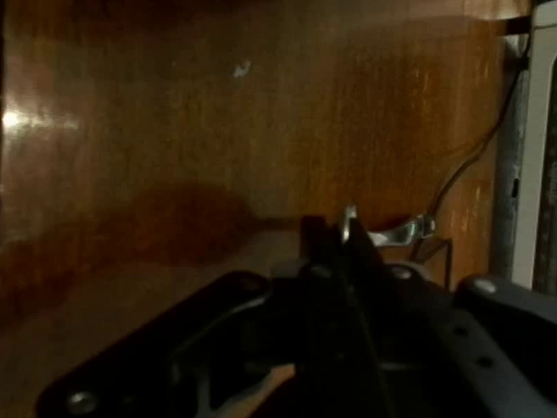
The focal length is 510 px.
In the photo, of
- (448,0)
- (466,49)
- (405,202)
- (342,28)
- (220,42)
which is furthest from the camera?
(466,49)

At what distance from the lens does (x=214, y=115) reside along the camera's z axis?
0.18m

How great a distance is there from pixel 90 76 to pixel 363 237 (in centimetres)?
9.1

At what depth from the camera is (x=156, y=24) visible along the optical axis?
15.4cm

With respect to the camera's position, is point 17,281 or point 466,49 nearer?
point 17,281

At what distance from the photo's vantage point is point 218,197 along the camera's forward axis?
0.604 ft

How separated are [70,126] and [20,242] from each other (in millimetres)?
33

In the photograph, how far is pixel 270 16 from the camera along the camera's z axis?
200 millimetres

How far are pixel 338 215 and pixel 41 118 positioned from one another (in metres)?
0.16

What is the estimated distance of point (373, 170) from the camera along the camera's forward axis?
28.7cm

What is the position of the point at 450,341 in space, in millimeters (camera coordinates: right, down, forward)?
(31, 24, 97)

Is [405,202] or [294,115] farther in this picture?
[405,202]

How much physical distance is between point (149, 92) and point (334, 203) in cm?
12.6

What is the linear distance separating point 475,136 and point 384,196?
0.18m

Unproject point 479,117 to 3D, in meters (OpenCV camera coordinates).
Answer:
(0.169, -0.078, 0.447)

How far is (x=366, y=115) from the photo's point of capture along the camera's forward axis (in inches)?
10.82

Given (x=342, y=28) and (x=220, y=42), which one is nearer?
(x=220, y=42)

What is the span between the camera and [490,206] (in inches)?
19.73

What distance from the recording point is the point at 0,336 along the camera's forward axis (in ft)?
0.40

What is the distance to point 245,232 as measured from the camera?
0.20 metres

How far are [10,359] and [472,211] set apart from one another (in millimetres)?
402

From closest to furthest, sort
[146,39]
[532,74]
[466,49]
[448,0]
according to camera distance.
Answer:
[146,39], [448,0], [466,49], [532,74]

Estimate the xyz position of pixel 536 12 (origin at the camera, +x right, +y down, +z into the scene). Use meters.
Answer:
(0.229, -0.175, 0.472)
